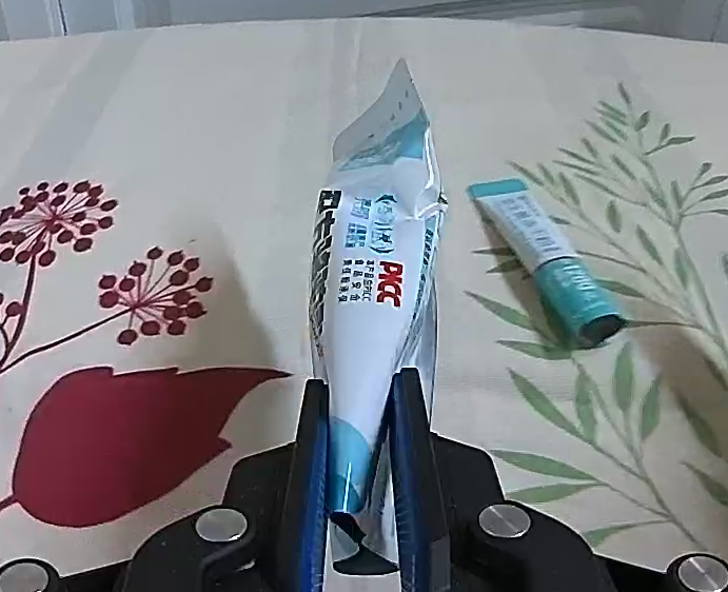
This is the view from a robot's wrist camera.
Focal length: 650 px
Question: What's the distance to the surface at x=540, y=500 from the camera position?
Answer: Approximately 6.3 inches

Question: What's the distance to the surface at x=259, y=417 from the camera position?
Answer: Approximately 7.0 inches

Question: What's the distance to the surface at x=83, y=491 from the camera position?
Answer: Approximately 6.3 inches

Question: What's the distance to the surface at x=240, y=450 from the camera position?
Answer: Approximately 6.7 inches

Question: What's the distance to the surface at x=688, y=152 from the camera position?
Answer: Approximately 10.8 inches

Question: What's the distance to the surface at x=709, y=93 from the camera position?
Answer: Approximately 12.6 inches

